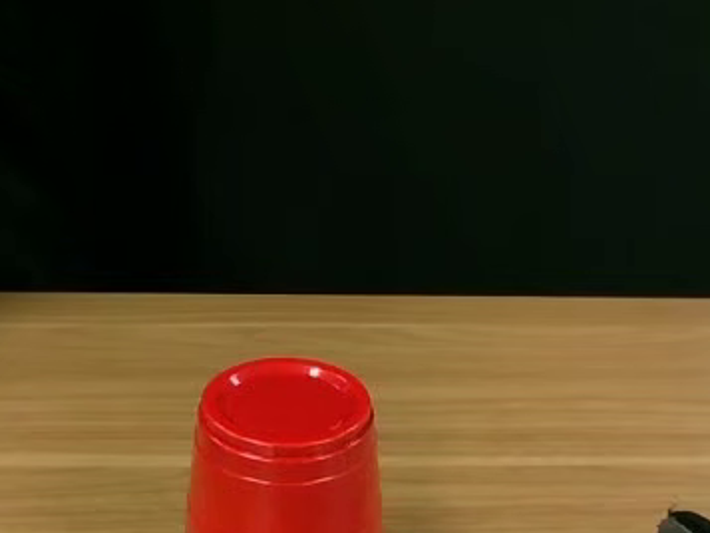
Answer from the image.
Input: Give me the direct distance from the spot at [253, 42] to the spot at [301, 66]. I need it in inches.
Output: Straight line: 2.1 inches.
Input: Camera distance of the spot at [406, 504] (inches)?
Output: Roughly 15.8 inches.
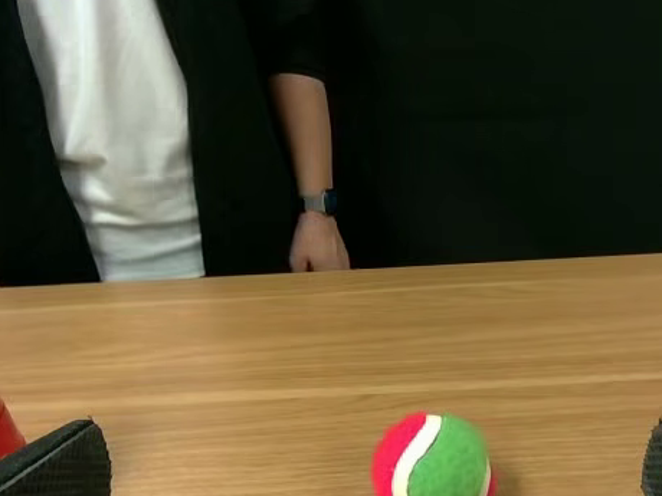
Input: Give me the direct distance from the spot at [579, 69] to the spot at [124, 53]. I need it in inches.
Output: Straight line: 23.0 inches.
Input: Camera distance of the spot at [605, 400] (inches)?
Output: Roughly 15.2 inches.
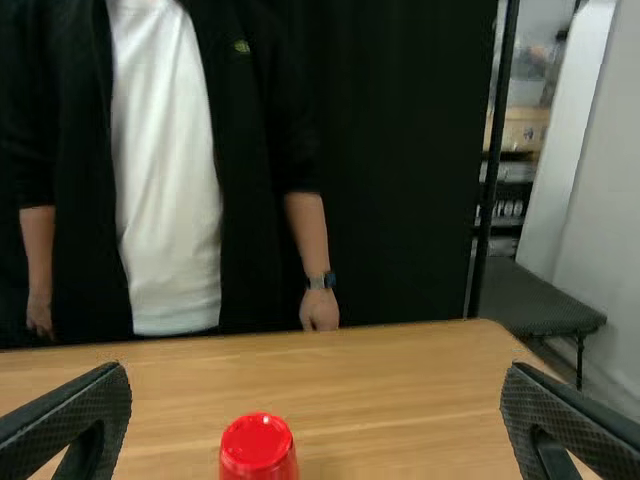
Input: Give me the direct distance from the spot at [373, 63] to the spot at [110, 305]. I need it in inches.
Output: Straight line: 27.3 inches.
Input: Camera distance of the spot at [414, 31] (inches)?
Output: Roughly 31.4 inches.
